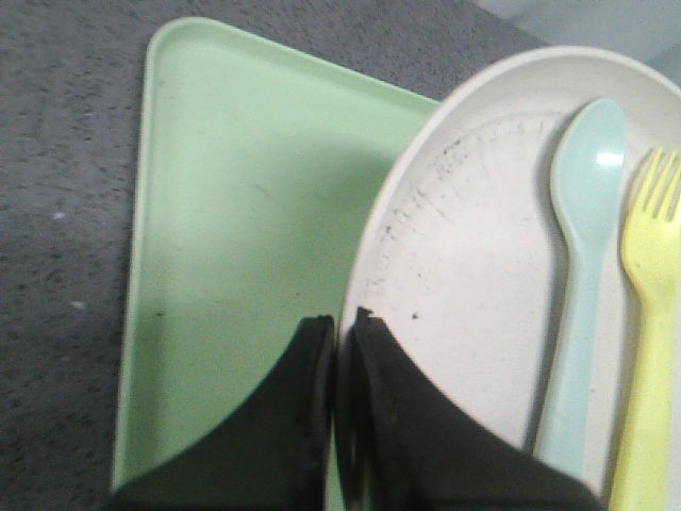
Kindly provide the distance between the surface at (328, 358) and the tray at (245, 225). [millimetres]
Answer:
164 millimetres
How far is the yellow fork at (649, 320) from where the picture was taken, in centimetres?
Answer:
18.9 centimetres
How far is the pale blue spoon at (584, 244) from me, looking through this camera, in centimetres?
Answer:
18.0 centimetres
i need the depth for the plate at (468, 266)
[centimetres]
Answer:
15.8 centimetres
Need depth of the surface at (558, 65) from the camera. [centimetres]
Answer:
15.6 centimetres
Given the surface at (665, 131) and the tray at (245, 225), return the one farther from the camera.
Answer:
the tray at (245, 225)
